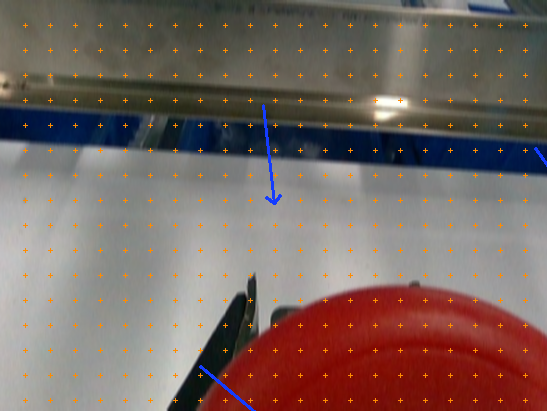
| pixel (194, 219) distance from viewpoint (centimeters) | 43.1 |
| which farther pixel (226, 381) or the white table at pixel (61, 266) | white table at pixel (61, 266) |
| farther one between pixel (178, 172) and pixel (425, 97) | pixel (178, 172) |
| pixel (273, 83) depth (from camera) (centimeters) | 35.9 |
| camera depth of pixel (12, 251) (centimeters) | 40.3 |
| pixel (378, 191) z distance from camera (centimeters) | 46.1 |
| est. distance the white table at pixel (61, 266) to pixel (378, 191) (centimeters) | 27.8 |
